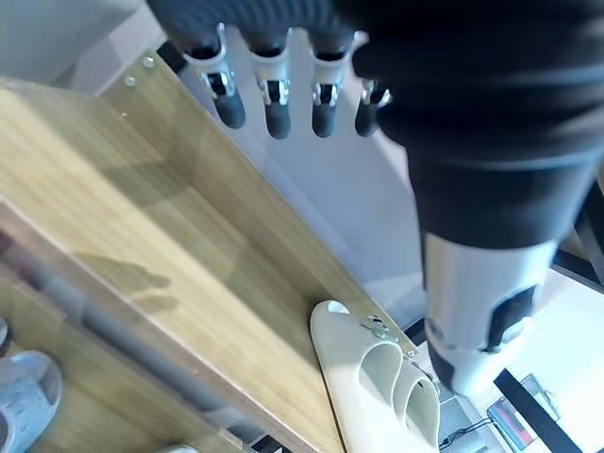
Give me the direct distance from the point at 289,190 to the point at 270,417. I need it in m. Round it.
Roughly 0.38 meters in a straight line.
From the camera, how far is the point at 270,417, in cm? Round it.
It's roughly 22 centimeters from the lens.
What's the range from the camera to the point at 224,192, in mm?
Somewhere near 443 millimeters.
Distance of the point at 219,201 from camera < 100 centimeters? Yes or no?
yes
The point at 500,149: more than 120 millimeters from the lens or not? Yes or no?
no
